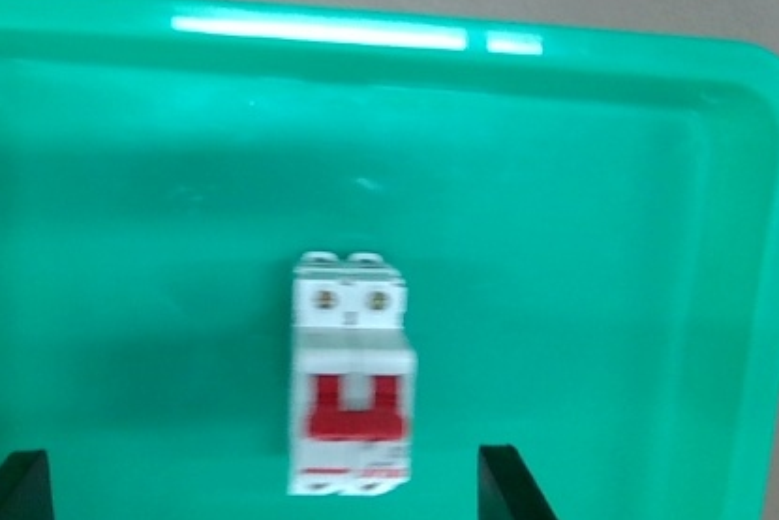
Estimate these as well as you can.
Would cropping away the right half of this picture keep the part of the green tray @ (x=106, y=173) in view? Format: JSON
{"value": "yes"}

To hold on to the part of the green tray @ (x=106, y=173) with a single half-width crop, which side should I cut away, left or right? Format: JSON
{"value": "right"}

